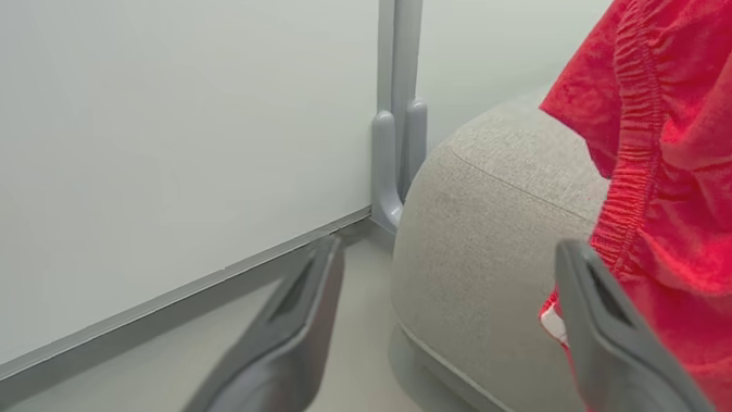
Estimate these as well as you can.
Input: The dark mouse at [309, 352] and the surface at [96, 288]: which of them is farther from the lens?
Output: Can't see any dark mouse
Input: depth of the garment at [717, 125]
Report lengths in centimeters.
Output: 16.6
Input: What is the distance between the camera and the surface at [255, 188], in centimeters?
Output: 71.3
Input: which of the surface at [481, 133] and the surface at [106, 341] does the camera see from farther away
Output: surface at [106, 341]
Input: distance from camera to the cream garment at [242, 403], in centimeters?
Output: Not in view
